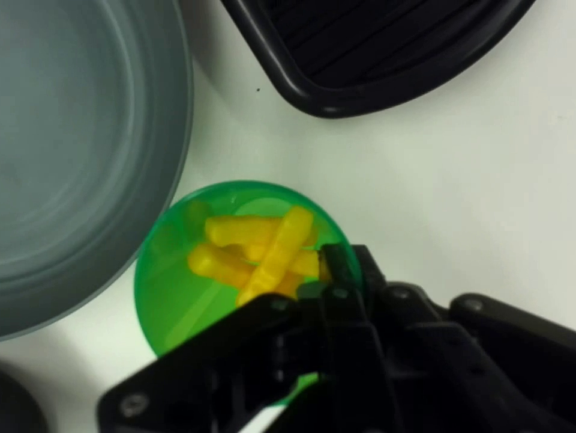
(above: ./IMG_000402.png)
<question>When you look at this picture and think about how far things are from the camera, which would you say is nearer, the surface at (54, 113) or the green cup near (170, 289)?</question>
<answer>the green cup near (170, 289)</answer>
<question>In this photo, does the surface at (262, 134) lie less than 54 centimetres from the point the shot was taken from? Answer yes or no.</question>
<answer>yes</answer>
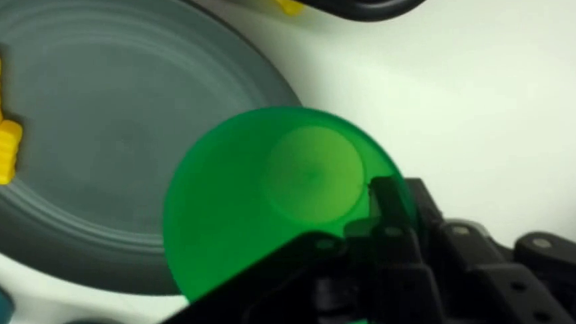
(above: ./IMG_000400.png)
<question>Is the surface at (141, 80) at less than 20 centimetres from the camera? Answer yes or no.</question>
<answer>no</answer>
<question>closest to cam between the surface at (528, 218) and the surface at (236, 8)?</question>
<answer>the surface at (236, 8)</answer>
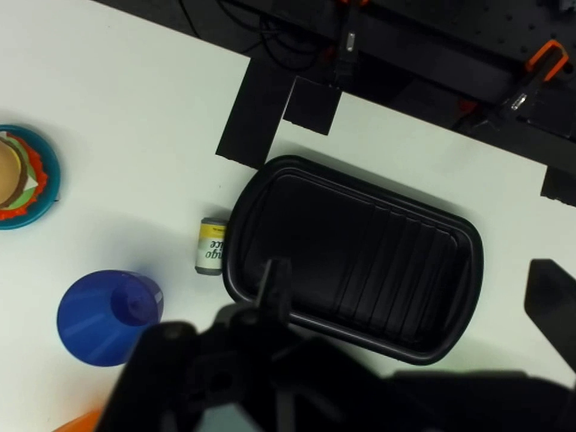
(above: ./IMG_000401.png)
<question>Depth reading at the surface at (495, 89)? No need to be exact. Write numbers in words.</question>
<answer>forty-four centimetres</answer>
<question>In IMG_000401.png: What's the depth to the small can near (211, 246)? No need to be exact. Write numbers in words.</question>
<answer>forty-four centimetres</answer>
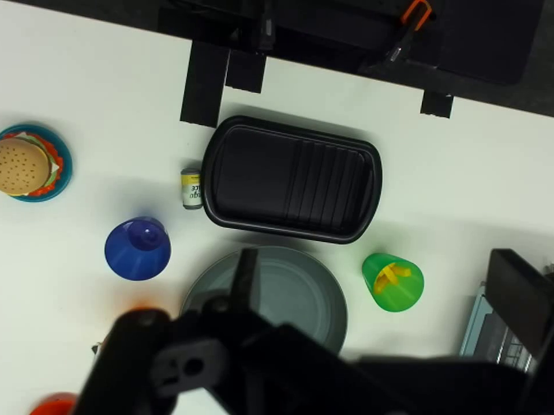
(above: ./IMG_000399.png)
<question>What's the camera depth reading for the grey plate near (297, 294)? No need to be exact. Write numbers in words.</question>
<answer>sixty-five centimetres</answer>
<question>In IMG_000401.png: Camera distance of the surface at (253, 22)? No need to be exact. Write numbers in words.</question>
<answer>forty-nine centimetres</answer>
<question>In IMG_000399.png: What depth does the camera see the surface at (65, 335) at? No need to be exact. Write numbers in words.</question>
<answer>sixty-two centimetres</answer>
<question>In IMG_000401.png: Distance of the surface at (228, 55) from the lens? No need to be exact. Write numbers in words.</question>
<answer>forty-six centimetres</answer>
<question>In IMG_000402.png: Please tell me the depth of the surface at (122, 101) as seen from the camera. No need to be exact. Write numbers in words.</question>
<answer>twenty-two centimetres</answer>
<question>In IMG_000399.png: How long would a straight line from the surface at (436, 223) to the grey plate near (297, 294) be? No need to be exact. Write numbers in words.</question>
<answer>twenty-five centimetres</answer>
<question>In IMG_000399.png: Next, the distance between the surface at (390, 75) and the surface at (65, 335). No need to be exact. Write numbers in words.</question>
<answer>sixty-three centimetres</answer>
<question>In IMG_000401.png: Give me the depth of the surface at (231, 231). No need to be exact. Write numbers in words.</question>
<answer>forty-three centimetres</answer>
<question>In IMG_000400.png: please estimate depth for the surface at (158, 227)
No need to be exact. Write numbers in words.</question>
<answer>thirty-seven centimetres</answer>
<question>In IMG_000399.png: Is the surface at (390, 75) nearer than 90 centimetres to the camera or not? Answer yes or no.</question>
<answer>yes</answer>
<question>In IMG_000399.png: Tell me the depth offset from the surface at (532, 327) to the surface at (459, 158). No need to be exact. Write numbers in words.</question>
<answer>fifty-two centimetres</answer>
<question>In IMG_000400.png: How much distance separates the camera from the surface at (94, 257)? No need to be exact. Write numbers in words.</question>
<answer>thirty-seven centimetres</answer>
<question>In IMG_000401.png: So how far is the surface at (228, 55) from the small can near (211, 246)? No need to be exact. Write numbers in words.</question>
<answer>twenty centimetres</answer>
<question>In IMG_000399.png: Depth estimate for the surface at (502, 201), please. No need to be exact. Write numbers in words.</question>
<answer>sixty-eight centimetres</answer>
